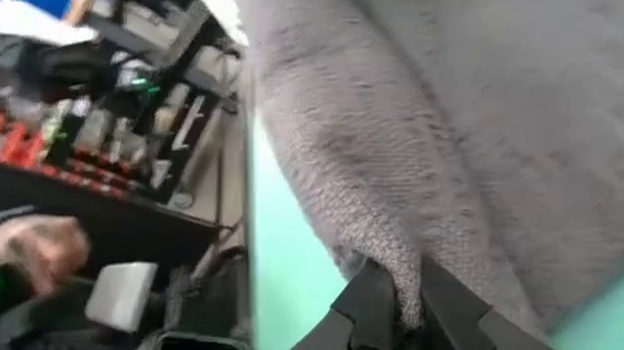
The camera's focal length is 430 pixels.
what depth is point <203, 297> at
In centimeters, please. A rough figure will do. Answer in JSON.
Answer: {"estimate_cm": 23}
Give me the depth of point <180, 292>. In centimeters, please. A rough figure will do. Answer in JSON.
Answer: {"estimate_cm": 23}
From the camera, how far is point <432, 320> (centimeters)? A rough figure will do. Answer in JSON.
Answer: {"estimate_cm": 7}
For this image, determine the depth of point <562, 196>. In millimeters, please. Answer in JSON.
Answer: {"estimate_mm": 132}
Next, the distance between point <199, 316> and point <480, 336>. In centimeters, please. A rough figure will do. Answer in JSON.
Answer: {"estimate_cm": 19}
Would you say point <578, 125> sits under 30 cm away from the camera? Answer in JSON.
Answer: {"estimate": true}
